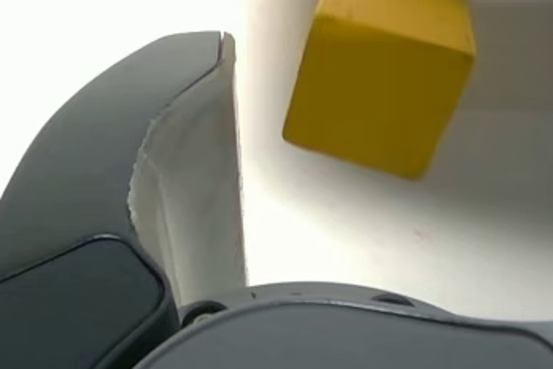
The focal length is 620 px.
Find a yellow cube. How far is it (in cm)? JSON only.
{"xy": [378, 69], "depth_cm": 15.6}
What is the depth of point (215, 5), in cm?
20.3
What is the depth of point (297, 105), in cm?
16.7
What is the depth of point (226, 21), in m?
0.204
